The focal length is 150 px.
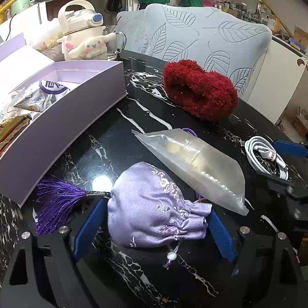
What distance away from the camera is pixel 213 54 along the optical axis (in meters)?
0.322

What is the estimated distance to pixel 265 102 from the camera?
3.582ft

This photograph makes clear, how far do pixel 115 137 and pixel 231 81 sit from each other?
354mm

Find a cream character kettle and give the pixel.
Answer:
[82, 40]

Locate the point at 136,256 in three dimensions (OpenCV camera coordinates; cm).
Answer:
(-1.3, 8.0, 9.2)

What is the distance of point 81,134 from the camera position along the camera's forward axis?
0.166 meters

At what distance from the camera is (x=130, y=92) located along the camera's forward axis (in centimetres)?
22.2

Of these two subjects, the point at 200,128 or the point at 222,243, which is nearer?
the point at 222,243

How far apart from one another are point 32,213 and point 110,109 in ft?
0.549

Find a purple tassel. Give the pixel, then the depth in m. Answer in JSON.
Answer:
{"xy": [59, 199], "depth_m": 0.115}

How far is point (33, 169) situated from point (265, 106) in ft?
5.591

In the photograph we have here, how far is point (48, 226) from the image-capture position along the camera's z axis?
0.097 meters

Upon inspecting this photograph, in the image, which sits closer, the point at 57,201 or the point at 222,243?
the point at 222,243

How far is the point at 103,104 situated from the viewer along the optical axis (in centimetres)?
17.9

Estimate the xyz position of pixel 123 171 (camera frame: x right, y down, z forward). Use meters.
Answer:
(-0.030, 0.016, 0.137)

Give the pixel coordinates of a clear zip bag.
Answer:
(196,163)

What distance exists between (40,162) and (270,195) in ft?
0.844

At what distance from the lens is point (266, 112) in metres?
1.146

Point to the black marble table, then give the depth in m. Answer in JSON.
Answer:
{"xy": [111, 142], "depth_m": 0.159}

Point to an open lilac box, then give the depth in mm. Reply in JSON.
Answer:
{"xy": [59, 132], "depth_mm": 132}

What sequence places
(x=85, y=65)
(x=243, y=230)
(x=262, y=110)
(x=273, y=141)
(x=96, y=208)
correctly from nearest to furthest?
(x=243, y=230) < (x=96, y=208) < (x=273, y=141) < (x=85, y=65) < (x=262, y=110)

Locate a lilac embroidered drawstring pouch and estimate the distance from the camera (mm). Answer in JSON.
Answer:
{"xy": [143, 189], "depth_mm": 100}

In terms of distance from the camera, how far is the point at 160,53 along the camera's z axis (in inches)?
16.67
